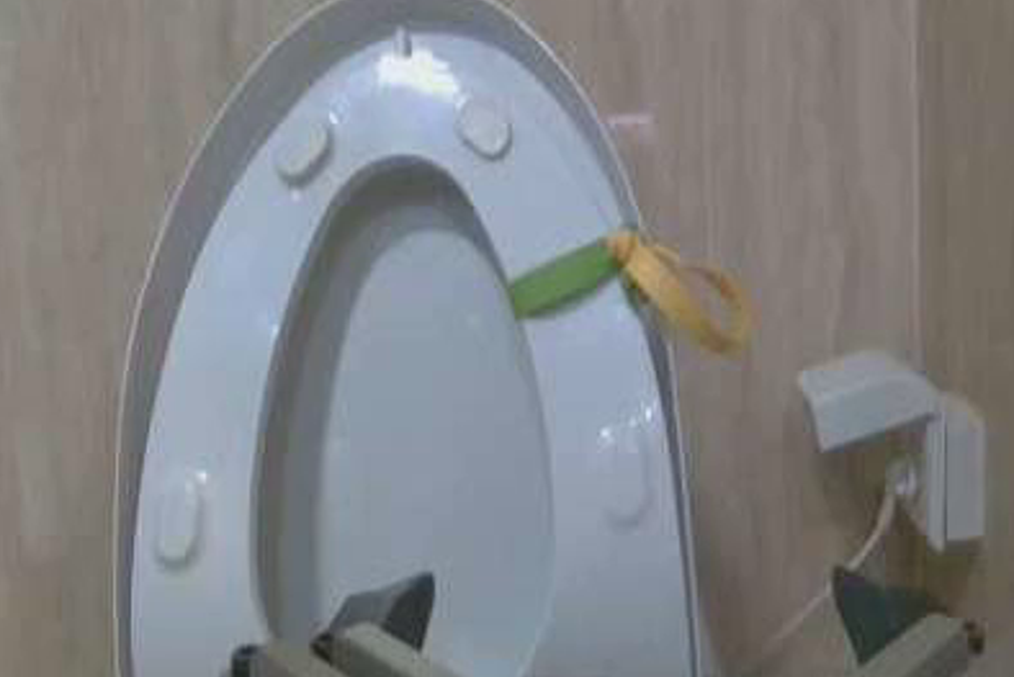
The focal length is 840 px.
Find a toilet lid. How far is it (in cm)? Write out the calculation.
Position in the image: (348, 420)
Edges: (120, 440), (672, 398)
Apparent size = √((672 - 120)² + (440 - 398)²) = 554 px
Actual size ≈ 37.2 cm
Depth = focal length × actual size / apparent size = 840 × 37.2 / 554 = 56.4 cm
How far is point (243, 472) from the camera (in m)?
0.56
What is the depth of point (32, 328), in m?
0.90
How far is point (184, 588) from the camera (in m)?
0.55
